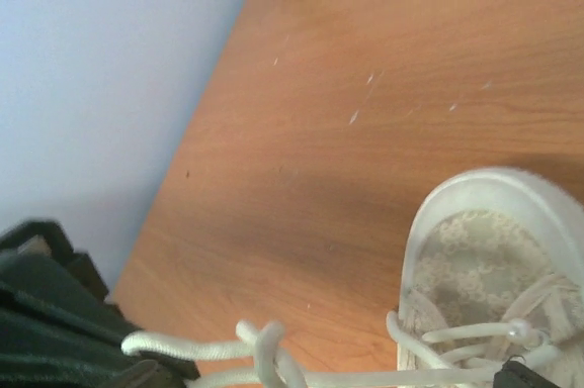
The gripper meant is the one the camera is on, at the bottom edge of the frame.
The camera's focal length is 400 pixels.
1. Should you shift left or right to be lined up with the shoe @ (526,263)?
right
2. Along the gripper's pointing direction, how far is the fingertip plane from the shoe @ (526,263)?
74mm
